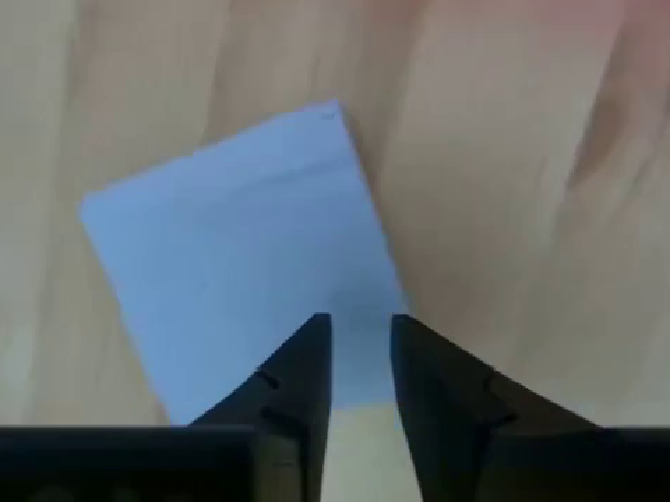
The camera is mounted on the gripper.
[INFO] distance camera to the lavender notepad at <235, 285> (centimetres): 12.4
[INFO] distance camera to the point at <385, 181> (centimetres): 11.3
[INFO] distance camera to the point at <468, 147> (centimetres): 10.8
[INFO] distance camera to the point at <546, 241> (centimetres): 10.8
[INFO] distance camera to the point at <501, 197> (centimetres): 10.8
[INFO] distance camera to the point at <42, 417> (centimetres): 14.6
